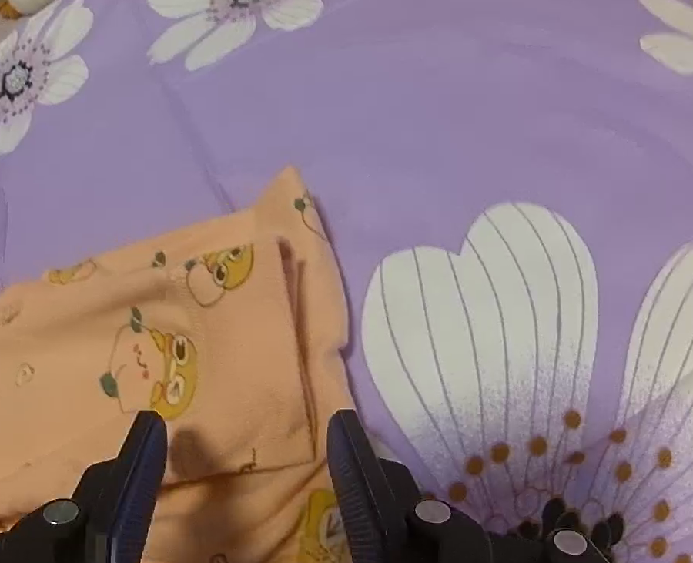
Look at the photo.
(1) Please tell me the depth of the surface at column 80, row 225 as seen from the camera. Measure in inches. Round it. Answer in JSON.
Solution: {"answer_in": 10}
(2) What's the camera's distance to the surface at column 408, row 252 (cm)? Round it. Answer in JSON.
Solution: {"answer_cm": 18}
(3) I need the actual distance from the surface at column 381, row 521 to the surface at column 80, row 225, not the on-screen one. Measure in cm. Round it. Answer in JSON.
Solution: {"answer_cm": 25}
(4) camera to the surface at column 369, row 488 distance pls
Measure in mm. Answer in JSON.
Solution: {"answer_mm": 86}
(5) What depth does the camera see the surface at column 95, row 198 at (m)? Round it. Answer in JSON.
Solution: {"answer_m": 0.27}
